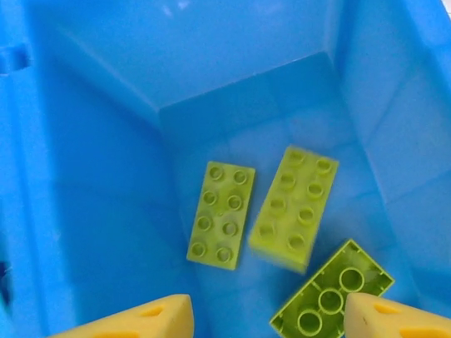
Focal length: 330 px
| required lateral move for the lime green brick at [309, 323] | right |
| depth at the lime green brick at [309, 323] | 170 millimetres |
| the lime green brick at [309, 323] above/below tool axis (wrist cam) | 66 millimetres down |
